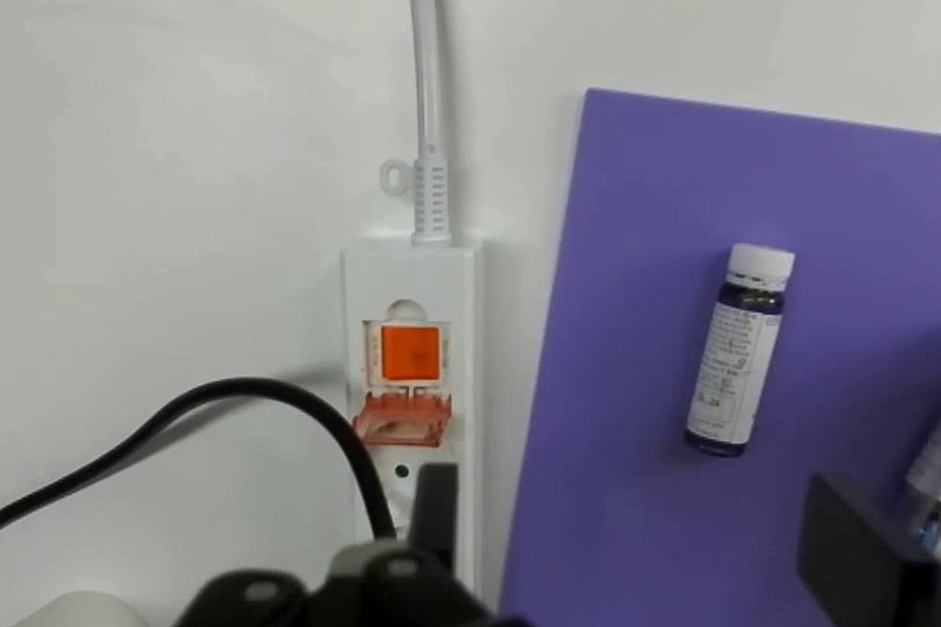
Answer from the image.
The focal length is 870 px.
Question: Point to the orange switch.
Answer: 410,351

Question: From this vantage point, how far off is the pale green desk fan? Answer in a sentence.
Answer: I'd need a view that shows the pale green desk fan, and this one doesn't.

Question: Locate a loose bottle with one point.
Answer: 734,365

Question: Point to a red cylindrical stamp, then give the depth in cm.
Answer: I can't tell, because I don't see any red cylindrical stamp.

